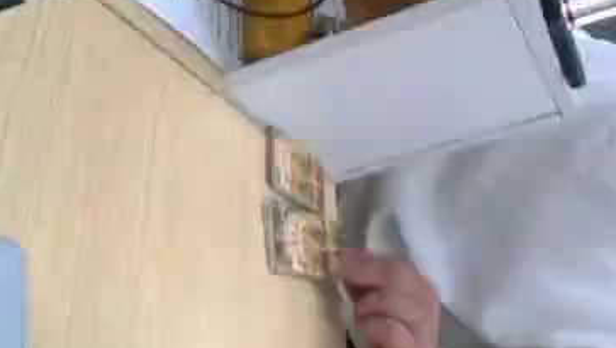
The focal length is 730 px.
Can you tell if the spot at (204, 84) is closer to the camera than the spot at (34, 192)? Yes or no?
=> No
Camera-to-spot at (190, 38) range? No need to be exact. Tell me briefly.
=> Somewhere near 54 cm.
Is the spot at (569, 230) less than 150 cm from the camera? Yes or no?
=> Yes
